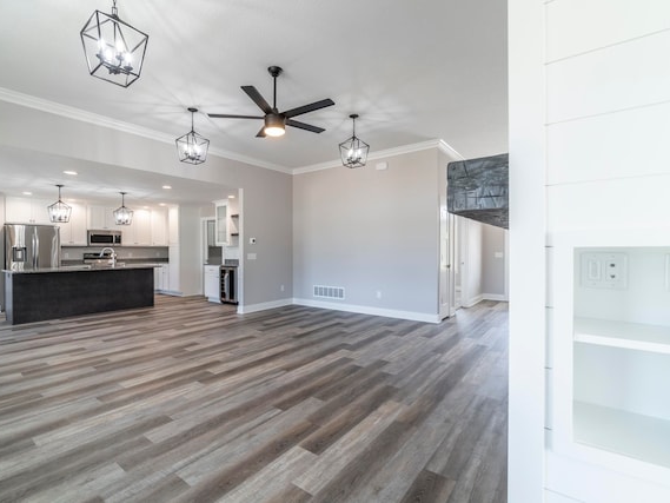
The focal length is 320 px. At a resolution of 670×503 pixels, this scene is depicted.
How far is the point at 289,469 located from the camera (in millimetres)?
1838

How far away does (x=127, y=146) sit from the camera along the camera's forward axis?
4.49 metres

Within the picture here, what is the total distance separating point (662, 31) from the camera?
78 cm

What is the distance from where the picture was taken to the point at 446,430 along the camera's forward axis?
2294mm

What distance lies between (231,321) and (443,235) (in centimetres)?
409

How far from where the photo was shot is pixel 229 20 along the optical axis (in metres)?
2.49

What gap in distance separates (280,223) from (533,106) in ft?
20.7

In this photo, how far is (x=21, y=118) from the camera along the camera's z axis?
3601 mm

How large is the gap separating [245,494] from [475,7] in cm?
352

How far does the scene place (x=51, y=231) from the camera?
724 cm

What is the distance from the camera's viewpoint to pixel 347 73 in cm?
328

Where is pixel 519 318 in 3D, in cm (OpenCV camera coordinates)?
(53, 19, 93)

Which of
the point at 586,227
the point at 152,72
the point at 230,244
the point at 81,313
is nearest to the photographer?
the point at 586,227

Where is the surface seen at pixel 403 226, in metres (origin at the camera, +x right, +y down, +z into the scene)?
(1.20, -0.44, 5.72)

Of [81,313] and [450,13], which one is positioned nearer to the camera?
[450,13]

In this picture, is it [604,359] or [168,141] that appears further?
[168,141]

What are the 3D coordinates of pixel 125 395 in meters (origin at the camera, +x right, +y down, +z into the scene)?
(-1.83, 1.25, 2.69)

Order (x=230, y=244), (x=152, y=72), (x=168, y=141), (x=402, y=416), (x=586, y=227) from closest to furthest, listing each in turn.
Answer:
(x=586, y=227), (x=402, y=416), (x=152, y=72), (x=168, y=141), (x=230, y=244)

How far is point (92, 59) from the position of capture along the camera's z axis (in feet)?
9.57

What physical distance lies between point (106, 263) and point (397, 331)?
753 centimetres

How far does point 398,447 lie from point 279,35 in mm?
3288

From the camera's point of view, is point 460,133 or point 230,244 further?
point 230,244

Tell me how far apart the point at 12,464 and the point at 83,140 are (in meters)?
3.81
